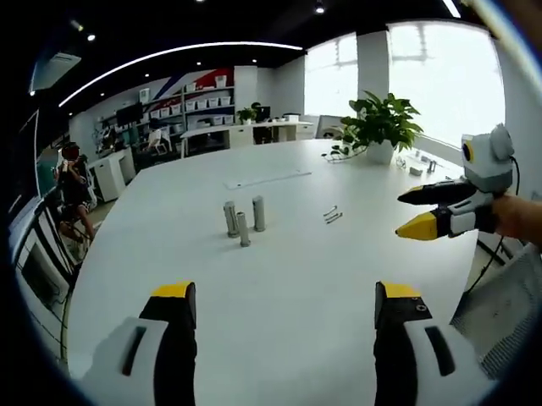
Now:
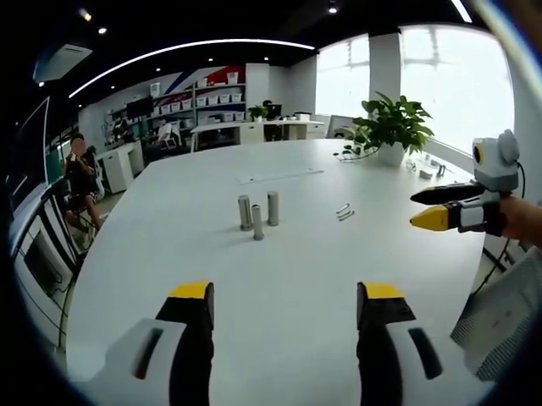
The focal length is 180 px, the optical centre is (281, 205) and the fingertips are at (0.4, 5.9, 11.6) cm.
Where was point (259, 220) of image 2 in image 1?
[245, 227]
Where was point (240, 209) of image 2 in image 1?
[226, 216]
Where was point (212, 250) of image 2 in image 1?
[201, 258]
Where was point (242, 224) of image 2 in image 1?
[229, 231]
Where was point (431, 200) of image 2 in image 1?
[420, 201]
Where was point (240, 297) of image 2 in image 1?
[228, 303]
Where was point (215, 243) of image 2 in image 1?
[203, 250]
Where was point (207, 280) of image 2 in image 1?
[189, 280]
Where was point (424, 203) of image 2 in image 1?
[413, 203]
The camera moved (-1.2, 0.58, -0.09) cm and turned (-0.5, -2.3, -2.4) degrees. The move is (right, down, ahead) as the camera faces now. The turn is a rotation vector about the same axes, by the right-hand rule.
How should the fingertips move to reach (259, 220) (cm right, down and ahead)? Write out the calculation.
In image 1: (245, 227)
Lens distortion: small
Without the rotation = (245, 227) rotated by (0.5, 2.3, 2.4) degrees = (252, 224)
Disparity in x = 252 - 259 = -7 px, too small to triangulate
Depth by eye ≈ 29.2 cm
Right of the camera = (x - centre x) * depth / focal length = (259 - 281) * 29.2 / 180 = -3.6 cm
Down from the camera = (y - centre y) * depth / focal length = (220 - 205) * 29.2 / 180 = 2.4 cm
Offset = (right, down, depth) - fingertips = (-3.6, 2.4, 29.2) - (0.4, 5.9, 11.6) = (-4.0, -3.5, 17.6) cm
Would the fingertips close on that exact spot? no
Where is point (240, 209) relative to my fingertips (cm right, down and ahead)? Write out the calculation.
In image 1: (226, 216)
Lens distortion: small
Without the rotation = (226, 216) rotated by (0.5, 2.3, 2.4) degrees = (233, 212)
Disparity in x = 233 - 240 = -7 px, too small to triangulate
Depth by eye ≈ 31.1 cm
Right of the camera = (x - centre x) * depth / focal length = (240 - 281) * 31.1 / 180 = -7.1 cm
Down from the camera = (y - centre y) * depth / focal length = (209 - 205) * 31.1 / 180 = 0.7 cm
Offset = (right, down, depth) - fingertips = (-7.1, 0.7, 31.1) - (0.4, 5.9, 11.6) = (-7.5, -5.2, 19.5) cm
Would the fingertips close on that exact spot? no
